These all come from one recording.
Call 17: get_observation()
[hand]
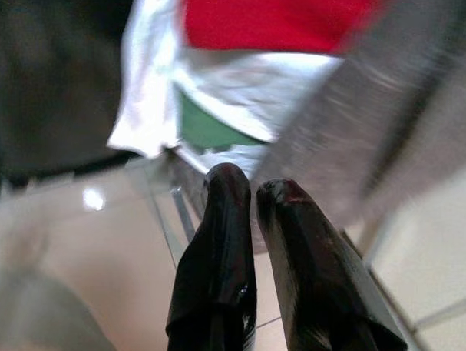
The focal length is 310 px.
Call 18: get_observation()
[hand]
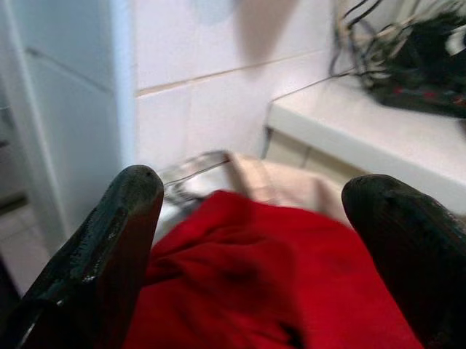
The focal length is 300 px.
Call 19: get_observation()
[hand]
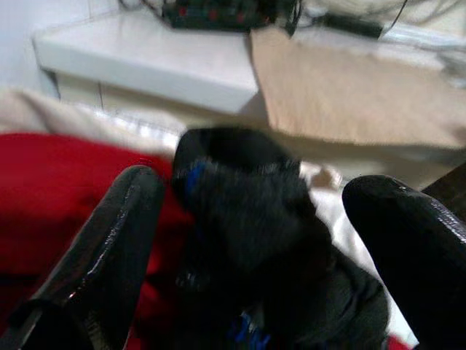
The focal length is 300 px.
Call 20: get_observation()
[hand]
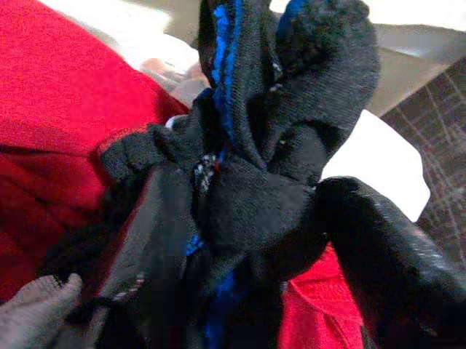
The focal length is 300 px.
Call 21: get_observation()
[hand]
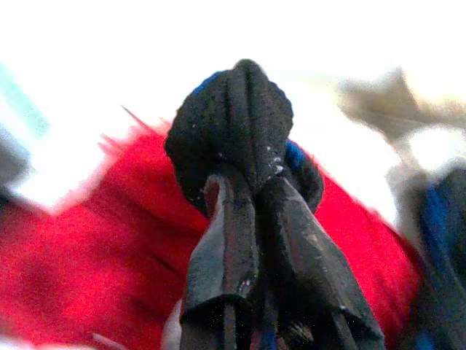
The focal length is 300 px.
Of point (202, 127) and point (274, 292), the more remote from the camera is point (202, 127).
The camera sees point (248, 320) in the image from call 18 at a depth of 5.2 in.
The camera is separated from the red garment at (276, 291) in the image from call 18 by 5.1 in.
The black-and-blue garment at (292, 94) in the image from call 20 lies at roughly 3.2 in from the camera.
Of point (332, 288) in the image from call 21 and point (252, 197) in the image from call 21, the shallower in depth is point (332, 288) in the image from call 21.
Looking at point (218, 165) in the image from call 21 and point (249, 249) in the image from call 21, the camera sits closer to point (249, 249) in the image from call 21.
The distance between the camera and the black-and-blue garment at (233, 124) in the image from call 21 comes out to 4.0 in.
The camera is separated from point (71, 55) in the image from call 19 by 14.3 in.
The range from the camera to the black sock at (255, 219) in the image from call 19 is 4.3 in.
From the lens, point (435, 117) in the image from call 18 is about 19.1 in away.
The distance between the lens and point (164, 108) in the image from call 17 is 17.3 in.
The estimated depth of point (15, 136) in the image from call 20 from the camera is 4.0 in.
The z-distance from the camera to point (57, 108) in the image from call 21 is 12.3 in.
